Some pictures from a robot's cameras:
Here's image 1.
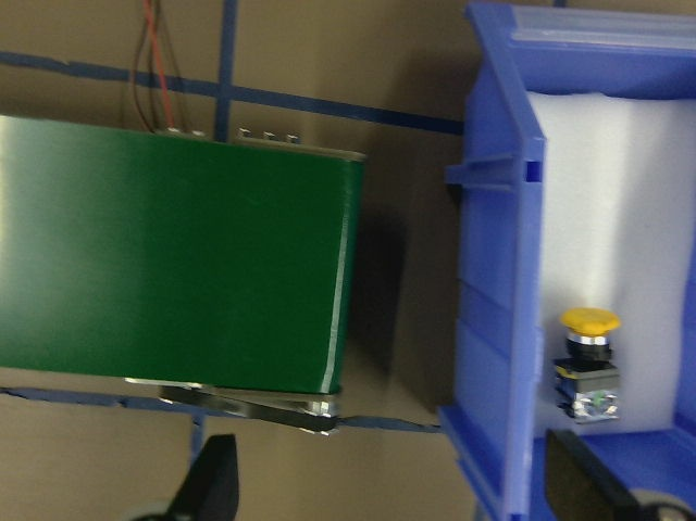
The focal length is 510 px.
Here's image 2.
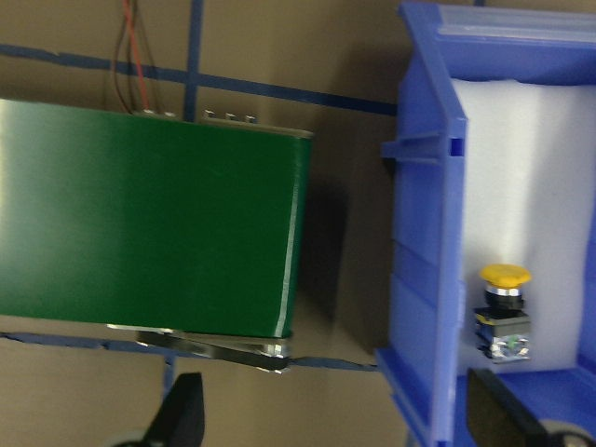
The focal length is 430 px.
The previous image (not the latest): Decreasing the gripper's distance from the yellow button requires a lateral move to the right.
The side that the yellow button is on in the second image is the right.
